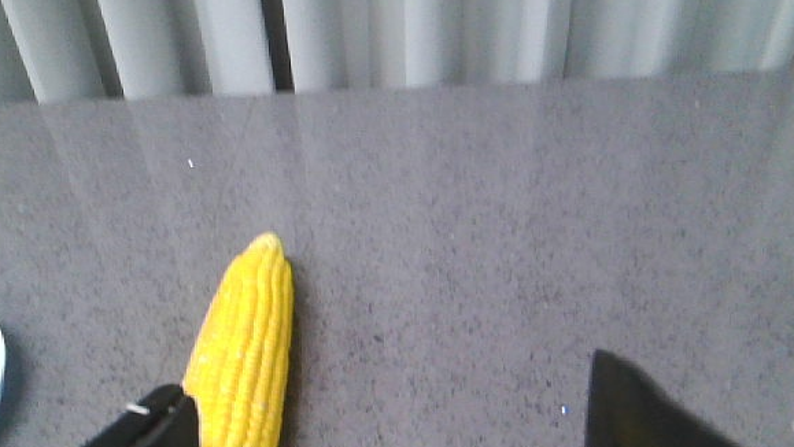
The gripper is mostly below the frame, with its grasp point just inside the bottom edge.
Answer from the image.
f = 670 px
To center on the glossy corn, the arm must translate left.
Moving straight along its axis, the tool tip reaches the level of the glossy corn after 185 millimeters.
